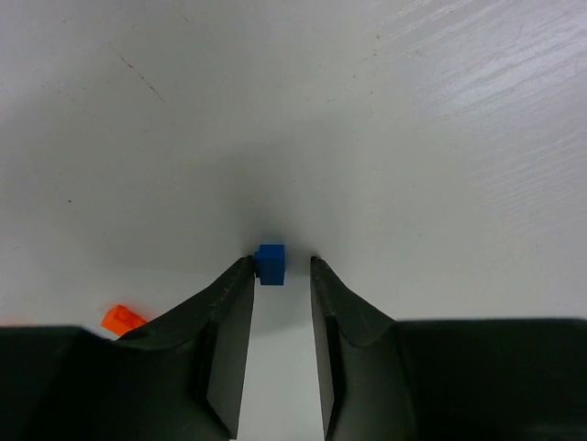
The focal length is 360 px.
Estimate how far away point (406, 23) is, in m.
0.093
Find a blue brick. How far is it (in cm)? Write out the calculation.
Position in the image: (270, 257)
Endpoints: (255, 265), (284, 265)
Span in the image = 284 - 255 = 29 px
True span: about 1.2 cm
Distance from the camera = focal length * true span / span in the image = 360 * 1.2 / 29 = 14.9 cm
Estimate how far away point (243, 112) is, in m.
0.109
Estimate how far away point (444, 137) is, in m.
0.112
